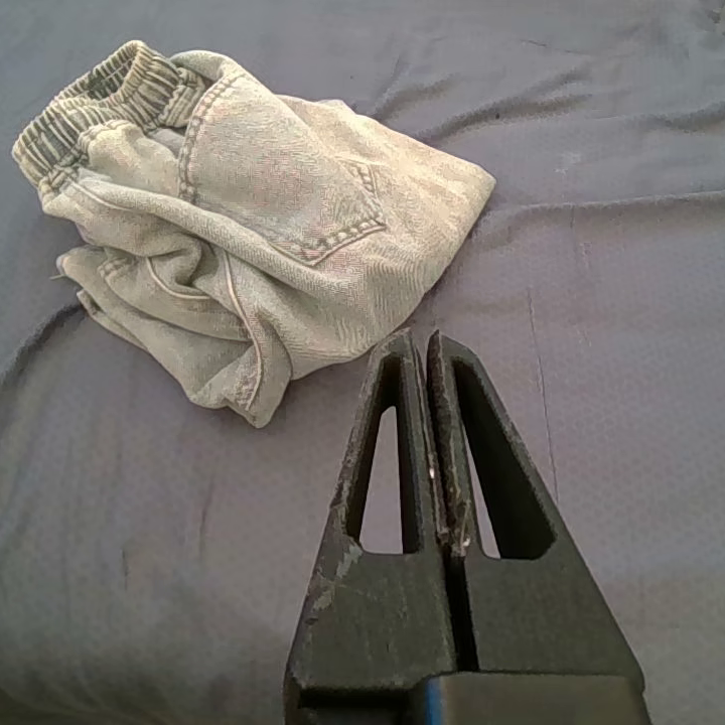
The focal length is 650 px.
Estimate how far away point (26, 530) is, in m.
0.38
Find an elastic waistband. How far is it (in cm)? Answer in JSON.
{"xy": [145, 92], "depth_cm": 49.3}
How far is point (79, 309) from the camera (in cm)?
47.0
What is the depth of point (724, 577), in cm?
36.7
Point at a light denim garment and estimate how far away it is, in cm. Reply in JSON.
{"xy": [274, 218], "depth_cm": 41.7}
